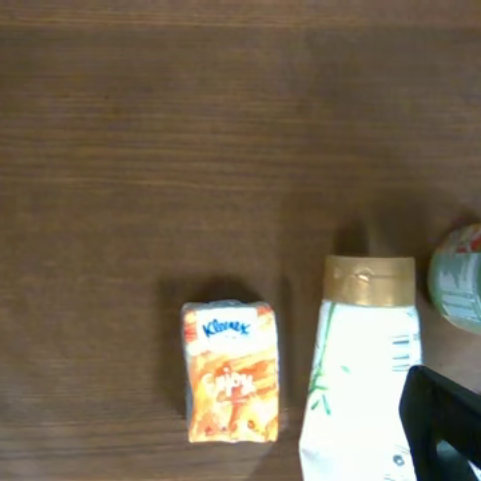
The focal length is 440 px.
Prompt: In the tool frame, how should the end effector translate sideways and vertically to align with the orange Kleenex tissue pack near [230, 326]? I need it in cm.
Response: 2.2 cm to the right / 7.7 cm down

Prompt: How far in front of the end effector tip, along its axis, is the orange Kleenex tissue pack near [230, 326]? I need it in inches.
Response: 5.0 in

